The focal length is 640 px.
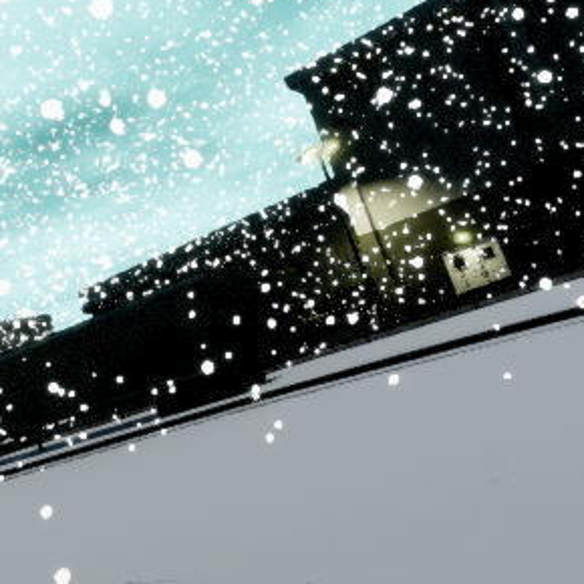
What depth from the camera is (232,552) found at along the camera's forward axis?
19.3 ft

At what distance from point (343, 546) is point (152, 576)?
187 centimetres

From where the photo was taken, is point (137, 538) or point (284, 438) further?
point (284, 438)

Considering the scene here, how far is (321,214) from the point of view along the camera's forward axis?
48.5 metres

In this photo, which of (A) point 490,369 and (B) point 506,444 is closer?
(B) point 506,444

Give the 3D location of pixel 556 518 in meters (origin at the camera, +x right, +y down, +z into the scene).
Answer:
(1.57, 1.31, 4.35)

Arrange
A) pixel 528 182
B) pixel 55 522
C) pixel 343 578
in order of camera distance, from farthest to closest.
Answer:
pixel 528 182 → pixel 55 522 → pixel 343 578

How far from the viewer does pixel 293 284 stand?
110ft

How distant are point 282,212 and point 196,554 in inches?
1801

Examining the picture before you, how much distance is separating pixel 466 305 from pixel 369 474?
59.8 ft

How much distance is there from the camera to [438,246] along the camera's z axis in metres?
36.7

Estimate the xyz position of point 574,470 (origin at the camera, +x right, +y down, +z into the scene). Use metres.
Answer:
(1.98, 1.20, 5.06)

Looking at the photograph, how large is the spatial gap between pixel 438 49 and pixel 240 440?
29.7 meters

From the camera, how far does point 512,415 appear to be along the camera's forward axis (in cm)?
728

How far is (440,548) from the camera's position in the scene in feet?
14.7

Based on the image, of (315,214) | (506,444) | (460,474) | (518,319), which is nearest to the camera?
(460,474)

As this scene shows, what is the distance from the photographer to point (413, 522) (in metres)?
5.09

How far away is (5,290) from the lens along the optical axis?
547 cm

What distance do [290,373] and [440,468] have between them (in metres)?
14.8

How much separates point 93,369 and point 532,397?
55.1 feet

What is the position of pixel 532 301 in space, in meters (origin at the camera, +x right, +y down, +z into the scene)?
(5.97, 0.05, 17.05)

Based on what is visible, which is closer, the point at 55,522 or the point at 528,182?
the point at 55,522

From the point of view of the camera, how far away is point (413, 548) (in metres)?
4.62
